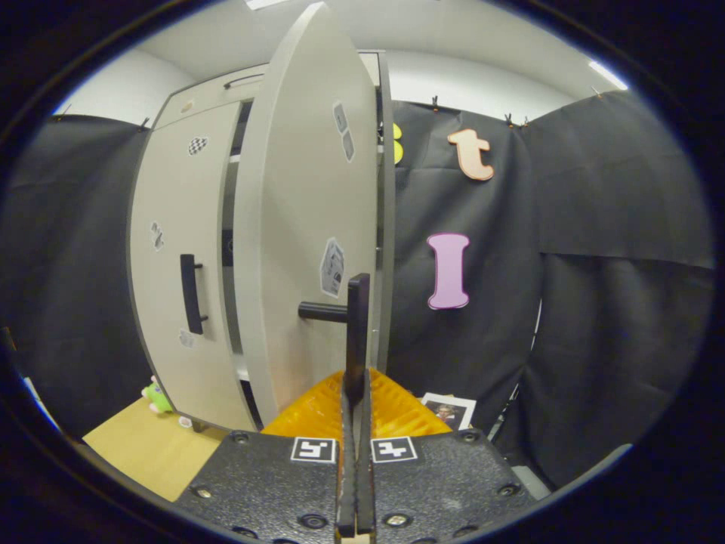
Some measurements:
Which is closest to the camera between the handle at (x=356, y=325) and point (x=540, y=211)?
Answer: the handle at (x=356, y=325)
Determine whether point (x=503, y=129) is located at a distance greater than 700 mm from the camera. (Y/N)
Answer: N
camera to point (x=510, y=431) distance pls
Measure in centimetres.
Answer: 37.2 cm
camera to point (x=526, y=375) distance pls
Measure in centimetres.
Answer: 36.0 cm
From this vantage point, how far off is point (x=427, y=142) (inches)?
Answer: 12.8 in
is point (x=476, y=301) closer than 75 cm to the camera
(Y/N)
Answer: Y
